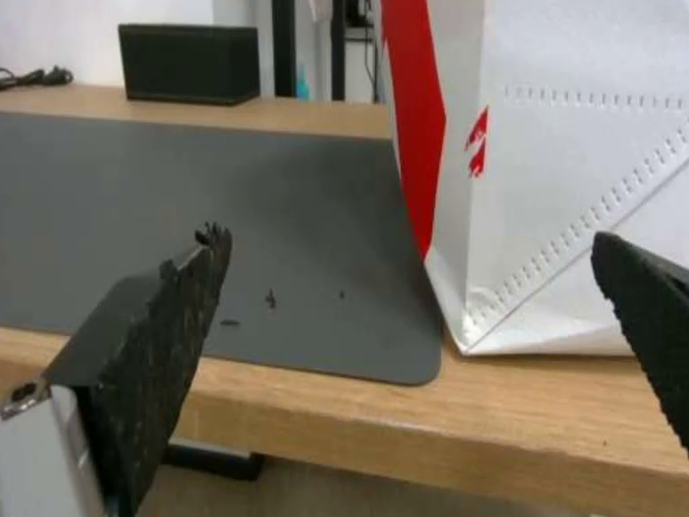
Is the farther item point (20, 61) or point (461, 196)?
point (20, 61)

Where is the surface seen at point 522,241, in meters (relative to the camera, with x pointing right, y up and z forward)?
(0.101, 0.007, 0.238)

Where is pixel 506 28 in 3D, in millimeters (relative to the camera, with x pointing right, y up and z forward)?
(78, 84, 202)

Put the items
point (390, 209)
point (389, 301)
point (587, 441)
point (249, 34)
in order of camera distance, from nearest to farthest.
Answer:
point (587, 441) < point (389, 301) < point (390, 209) < point (249, 34)

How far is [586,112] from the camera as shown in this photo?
0.211 meters

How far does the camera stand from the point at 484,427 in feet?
0.770

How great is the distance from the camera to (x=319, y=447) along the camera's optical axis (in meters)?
0.251

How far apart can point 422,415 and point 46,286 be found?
0.297 meters

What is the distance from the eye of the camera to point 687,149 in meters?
0.208

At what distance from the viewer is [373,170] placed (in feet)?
1.783

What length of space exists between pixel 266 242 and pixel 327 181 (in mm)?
147

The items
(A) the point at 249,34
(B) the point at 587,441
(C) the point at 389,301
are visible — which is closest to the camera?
(B) the point at 587,441

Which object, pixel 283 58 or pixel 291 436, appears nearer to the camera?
pixel 291 436

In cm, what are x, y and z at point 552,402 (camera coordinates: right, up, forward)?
(12.2, -6.4, 24.7)

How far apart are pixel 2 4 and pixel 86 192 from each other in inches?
27.88

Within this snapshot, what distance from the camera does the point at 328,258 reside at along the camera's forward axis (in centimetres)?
36.7

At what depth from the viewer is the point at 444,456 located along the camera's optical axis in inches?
9.39

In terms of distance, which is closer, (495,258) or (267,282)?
(495,258)

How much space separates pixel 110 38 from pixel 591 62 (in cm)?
96.2

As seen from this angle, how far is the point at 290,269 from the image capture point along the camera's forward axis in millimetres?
352

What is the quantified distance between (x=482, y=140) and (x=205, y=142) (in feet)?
1.635

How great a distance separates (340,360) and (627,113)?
19.1cm

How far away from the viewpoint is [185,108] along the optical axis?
0.853 m
